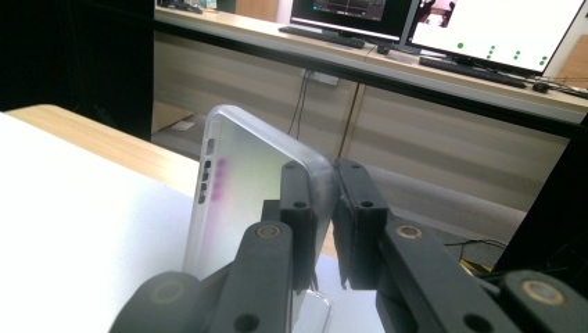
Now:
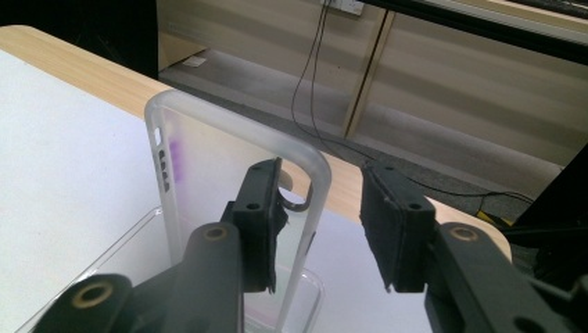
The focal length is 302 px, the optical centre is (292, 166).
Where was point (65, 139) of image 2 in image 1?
[101, 202]
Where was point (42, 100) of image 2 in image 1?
[77, 170]
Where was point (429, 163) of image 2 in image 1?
[408, 214]
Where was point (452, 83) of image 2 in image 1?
[421, 141]
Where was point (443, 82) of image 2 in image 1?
[412, 140]
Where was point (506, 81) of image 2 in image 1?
[467, 138]
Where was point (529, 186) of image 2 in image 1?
[502, 233]
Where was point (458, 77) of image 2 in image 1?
[425, 135]
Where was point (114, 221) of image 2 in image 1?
[150, 269]
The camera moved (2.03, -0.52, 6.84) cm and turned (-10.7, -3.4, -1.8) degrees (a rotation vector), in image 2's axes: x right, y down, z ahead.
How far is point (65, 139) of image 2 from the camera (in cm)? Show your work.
In image 1: (101, 202)
Lens distortion: small
With the camera's turn undone = (101, 202) rotated by (10.7, 3.4, 1.8) degrees = (126, 140)
Parallax in x = 126 - 65 = 61 px
Pixels from centre = 126 - 292 = -166 px
Depth = (focal length * move right - pixels from centre * move ahead) / parallax = (302 * 2.03 - (-166) * 6.84) / 61 = (613.06 - (-1135.44)) / 61 = 1748.5 / 61 = 28.7 cm
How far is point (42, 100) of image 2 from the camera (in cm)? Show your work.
In image 1: (77, 170)
Lens distortion: small
With the camera's turn undone = (77, 170) rotated by (10.7, 3.4, 1.8) degrees = (101, 108)
Parallax in x = 101 - 42 = 59 px
Pixels from centre = 101 - 292 = -191 px
Depth = (focal length * move right - pixels from centre * move ahead) / parallax = (302 * 2.03 - (-191) * 6.84) / 59 = (613.06 - (-1306.44)) / 59 = 1919.5 / 59 = 32.5 cm
